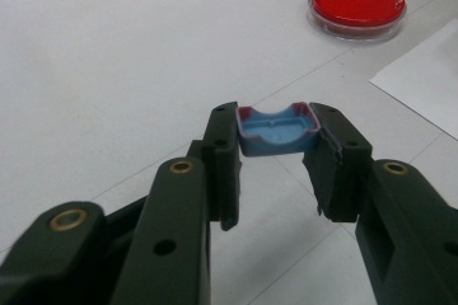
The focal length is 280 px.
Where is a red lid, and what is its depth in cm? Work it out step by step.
Location: (365, 15)
Edges: (318, 13), (401, 13)
Apparent size = 401 − 318 = 83 px
Actual size ≈ 6.6 cm
Depth = focal length × actual size ÷ apparent size = 280 × 6.6 ÷ 83 = 22.3 cm
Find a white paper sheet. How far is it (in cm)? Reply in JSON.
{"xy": [431, 79], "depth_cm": 19.3}
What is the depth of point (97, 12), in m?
0.264
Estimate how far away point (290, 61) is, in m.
0.211
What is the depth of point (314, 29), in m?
0.233
